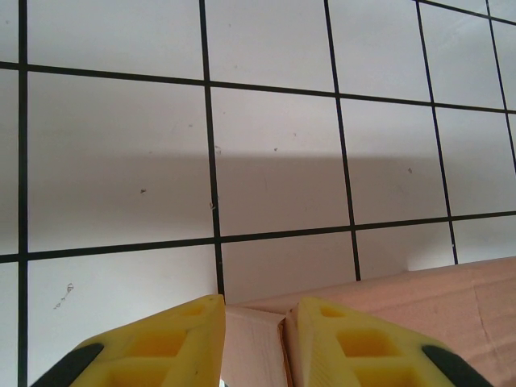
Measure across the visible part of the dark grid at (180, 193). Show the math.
Real size ~ 30.2 cm
Edge pixels: (18, 193), (447, 193)
Size in pixels = 447 - 18 = 429 px
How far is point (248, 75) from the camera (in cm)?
21.6
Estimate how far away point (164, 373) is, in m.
0.057
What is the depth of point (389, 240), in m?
0.240
